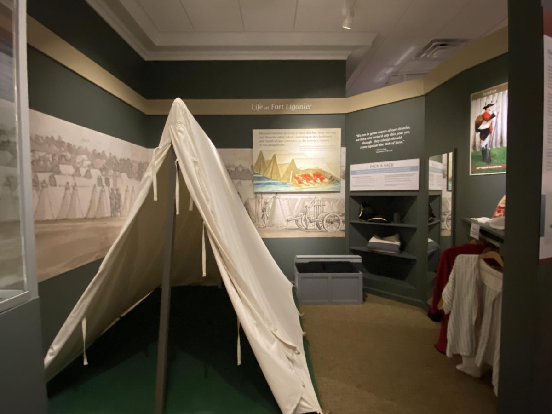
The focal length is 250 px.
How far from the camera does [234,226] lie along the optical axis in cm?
168

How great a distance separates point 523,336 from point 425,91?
2.38 m

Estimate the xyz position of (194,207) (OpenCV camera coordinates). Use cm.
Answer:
(-74, 0, 228)

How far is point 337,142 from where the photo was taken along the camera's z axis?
10.5ft

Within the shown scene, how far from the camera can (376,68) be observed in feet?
12.4

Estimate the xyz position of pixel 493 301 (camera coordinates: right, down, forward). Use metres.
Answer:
(1.32, 0.58, 1.54)

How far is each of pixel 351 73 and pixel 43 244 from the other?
13.0 feet

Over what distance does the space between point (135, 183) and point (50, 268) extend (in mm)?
1274

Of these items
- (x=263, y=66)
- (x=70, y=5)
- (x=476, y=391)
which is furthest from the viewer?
(x=263, y=66)

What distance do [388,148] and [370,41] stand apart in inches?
50.1

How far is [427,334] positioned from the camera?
225 centimetres

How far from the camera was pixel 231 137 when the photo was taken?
3.22 meters

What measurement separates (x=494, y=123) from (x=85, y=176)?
132 inches

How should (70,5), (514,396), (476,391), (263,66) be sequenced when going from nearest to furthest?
(514,396)
(476,391)
(70,5)
(263,66)

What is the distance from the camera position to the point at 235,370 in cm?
174

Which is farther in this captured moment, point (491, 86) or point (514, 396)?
point (491, 86)

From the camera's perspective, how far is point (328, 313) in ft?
8.59

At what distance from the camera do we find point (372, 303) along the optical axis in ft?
9.36

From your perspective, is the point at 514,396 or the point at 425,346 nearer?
the point at 514,396

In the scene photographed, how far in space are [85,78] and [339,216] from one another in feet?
9.51

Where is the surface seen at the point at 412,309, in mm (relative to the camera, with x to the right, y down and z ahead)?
(1466, 1100, 2723)

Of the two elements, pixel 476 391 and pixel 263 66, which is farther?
pixel 263 66

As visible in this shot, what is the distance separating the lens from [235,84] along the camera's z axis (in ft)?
10.5
